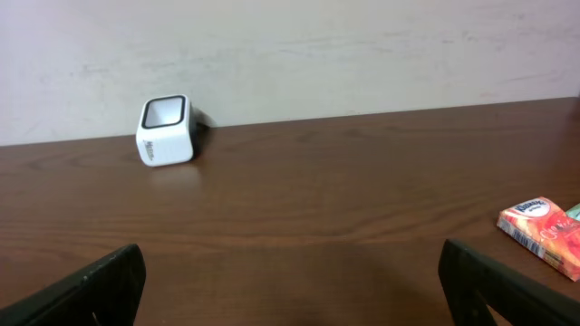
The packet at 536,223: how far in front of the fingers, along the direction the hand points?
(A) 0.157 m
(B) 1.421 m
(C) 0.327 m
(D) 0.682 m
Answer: (A)
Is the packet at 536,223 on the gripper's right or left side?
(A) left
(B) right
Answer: (B)
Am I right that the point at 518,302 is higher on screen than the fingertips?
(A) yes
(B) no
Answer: (B)
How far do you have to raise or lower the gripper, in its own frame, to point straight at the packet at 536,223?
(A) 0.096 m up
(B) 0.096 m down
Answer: (B)
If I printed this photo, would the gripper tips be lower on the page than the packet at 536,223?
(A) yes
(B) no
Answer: (A)
